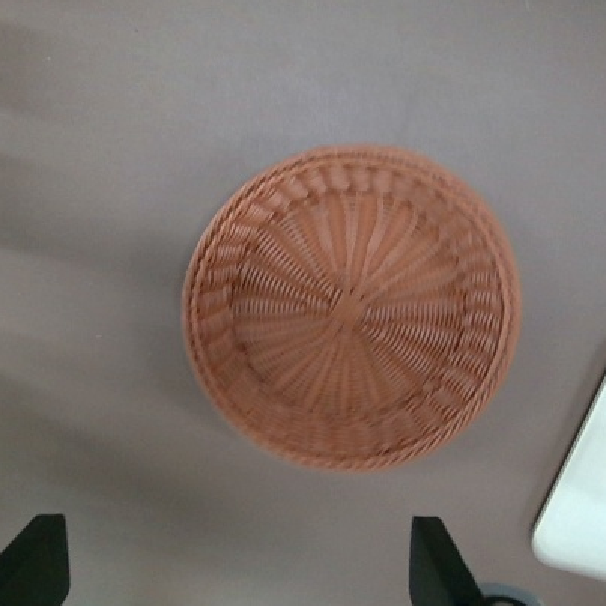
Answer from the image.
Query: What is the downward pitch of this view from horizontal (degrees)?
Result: 78°
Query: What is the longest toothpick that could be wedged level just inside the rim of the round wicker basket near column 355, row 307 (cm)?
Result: 27 cm
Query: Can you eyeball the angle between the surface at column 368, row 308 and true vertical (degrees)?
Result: 88°
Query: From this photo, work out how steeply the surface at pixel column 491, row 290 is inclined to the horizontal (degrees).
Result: 62°
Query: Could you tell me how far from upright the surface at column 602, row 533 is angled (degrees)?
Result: 90°
